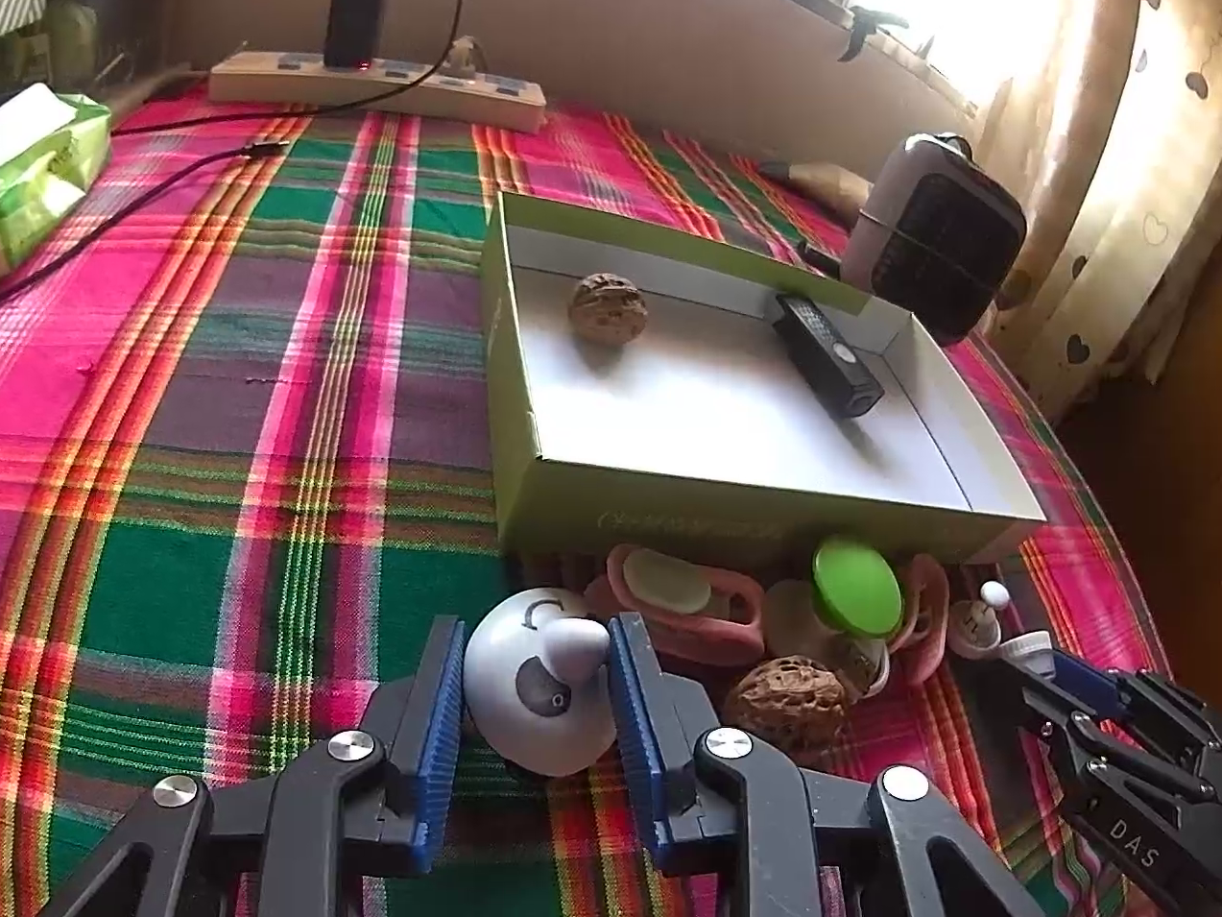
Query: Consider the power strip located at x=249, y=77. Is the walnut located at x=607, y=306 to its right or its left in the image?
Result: right
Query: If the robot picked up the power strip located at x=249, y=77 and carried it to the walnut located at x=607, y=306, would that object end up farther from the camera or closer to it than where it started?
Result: closer
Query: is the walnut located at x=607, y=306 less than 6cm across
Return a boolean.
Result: true
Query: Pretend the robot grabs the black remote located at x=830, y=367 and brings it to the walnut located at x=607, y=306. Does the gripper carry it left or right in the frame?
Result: left
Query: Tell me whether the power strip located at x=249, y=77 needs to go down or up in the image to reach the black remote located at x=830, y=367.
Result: down
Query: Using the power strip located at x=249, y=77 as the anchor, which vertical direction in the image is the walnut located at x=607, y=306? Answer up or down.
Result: down
